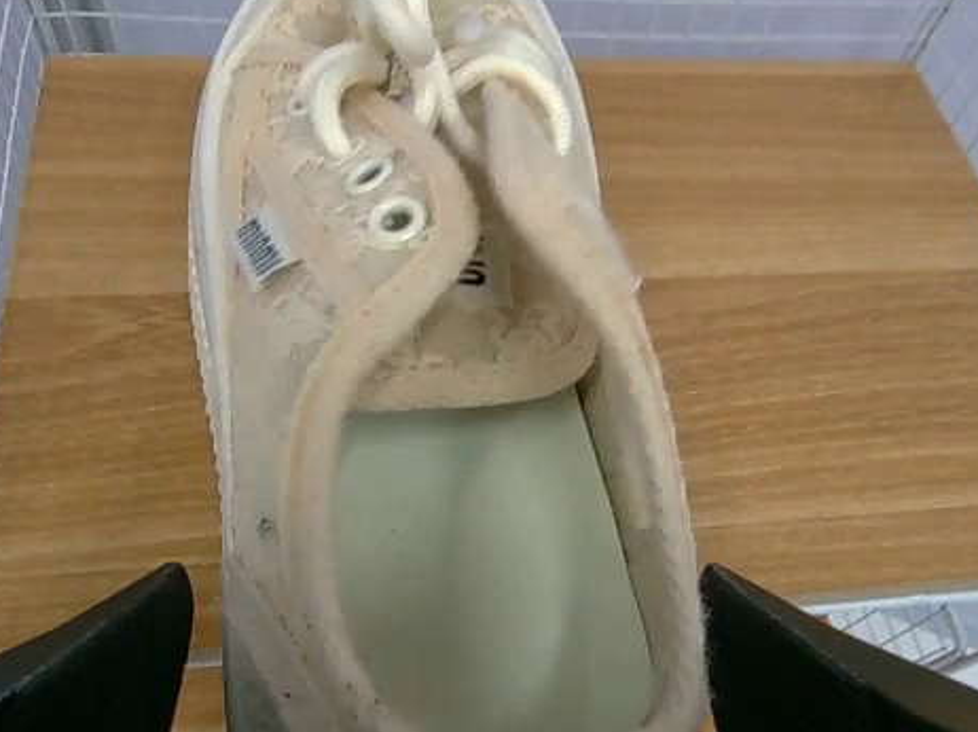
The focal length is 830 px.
Moving sideways at a steady speed, the top board at [841, 246] would exit the picture slowest by heading which way, right or left? -> Left.
Would you be wrong to say the top board at [841, 246] is in neither the centre nor the left of the picture? -> No.
